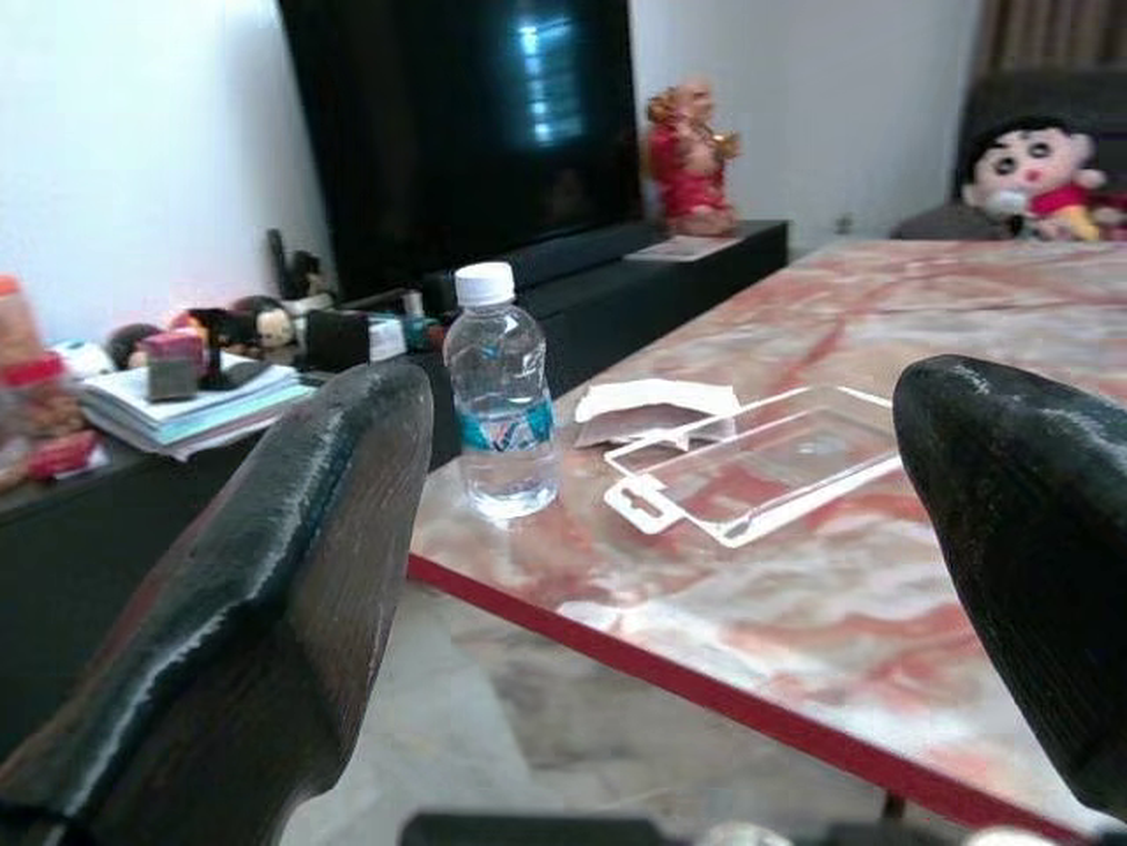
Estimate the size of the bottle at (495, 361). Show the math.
Actual size: about 13.4 cm
Edges: (485, 263), (512, 517)
Size in pixels = sqrt((512 - 485)^2 + (517 - 263)^2) = 255 px
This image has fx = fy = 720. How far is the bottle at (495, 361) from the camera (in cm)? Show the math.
Distance from the camera = focal length * actual size / size in pixels = 720 * 13.4 / 255 = 37.8 cm
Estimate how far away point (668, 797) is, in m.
1.005
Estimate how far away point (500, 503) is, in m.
0.382
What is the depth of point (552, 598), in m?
0.319
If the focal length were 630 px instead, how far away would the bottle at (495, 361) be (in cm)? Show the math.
Distance from the camera = focal length * actual size / size in pixels = 630 * 13.4 / 255 = 33.1 cm
